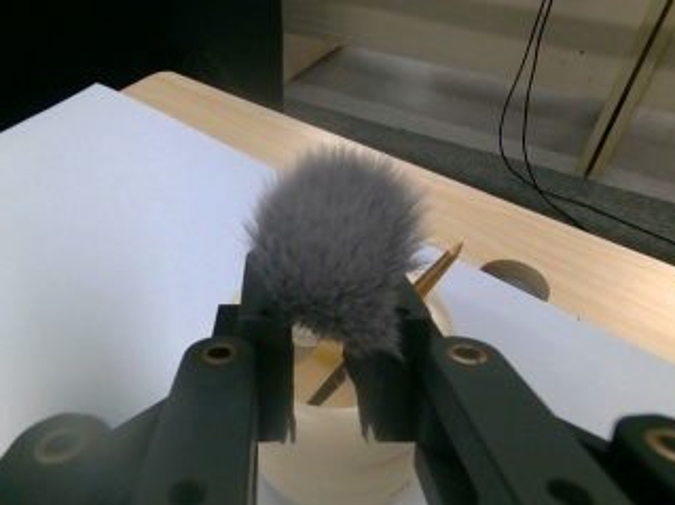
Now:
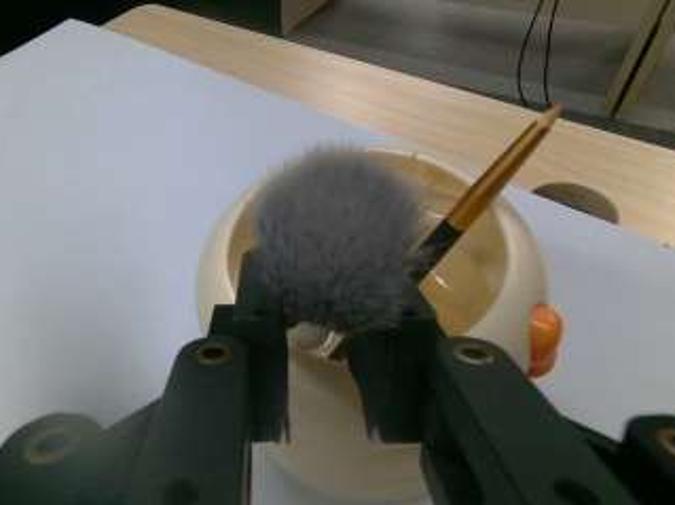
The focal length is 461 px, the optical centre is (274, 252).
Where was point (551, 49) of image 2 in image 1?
[529, 114]
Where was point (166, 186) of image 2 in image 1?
[180, 247]
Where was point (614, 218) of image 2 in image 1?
[544, 294]
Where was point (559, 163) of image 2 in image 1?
[508, 243]
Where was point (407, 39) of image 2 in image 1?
[399, 93]
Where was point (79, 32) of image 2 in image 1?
[104, 98]
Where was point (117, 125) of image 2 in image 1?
[138, 189]
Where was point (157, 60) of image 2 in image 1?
[174, 130]
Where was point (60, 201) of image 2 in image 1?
[88, 255]
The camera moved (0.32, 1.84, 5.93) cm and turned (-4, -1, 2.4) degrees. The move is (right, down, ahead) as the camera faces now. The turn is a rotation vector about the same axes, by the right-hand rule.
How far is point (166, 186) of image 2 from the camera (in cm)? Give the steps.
Same point in image 1: (180, 247)
Lens distortion: small
Without the rotation = (180, 247) rotated by (4, 1, -2.4) degrees = (187, 219)
Parallax in y = 219 - 186 = 33 px
Pixels from centre = 219 - 252 = -33 px
Depth = (focal length * move down - pixels from centre * move ahead) / parallax = (461 * 1.84 - (-33) * 5.93) / 33 = (848.24 - (-195.69)) / 33 = 1043.93 / 33 = 31.6 cm
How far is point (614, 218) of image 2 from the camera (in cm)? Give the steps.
Same point in image 1: (544, 294)
Lens distortion: small
Without the rotation = (544, 294) rotated by (4, 1, -2.4) degrees = (555, 250)
Parallax in x = 555 - 614 = -59 px
Pixels from centre = 555 - 274 = 281 px
Depth = (focal length * move right - pixels from centre * move ahead) / parallax = (461 * 0.32 - 281 * 5.93) / (-59) = (147.52 - 1666.33) / (-59) = -1518.81 / (-59) = 25.7 cm
